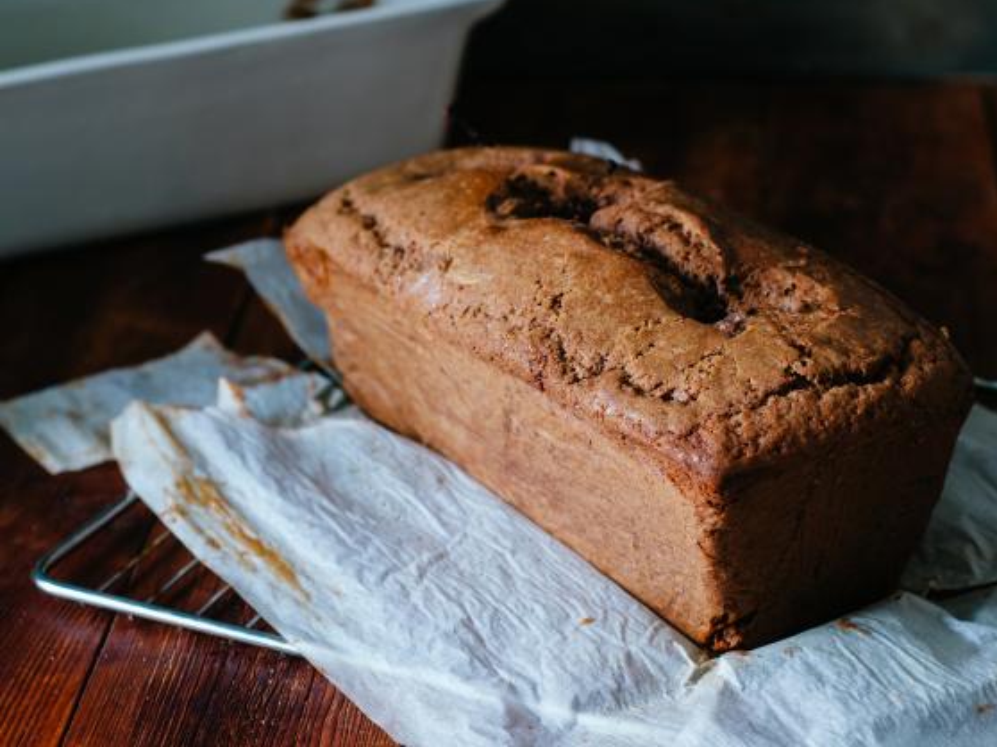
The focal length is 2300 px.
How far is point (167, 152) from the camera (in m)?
0.953
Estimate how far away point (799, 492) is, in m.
0.702
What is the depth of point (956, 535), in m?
0.786
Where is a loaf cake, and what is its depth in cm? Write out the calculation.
Location: (640, 379)
Opposite edges: (308, 213), (924, 519)
Apparent size = sqrt((924 - 308)^2 + (519 - 213)^2) = 688 px
Real size: about 22.0 cm
Depth = focal length * real size / apparent size = 2300 * 22.0 / 688 = 73.5 cm
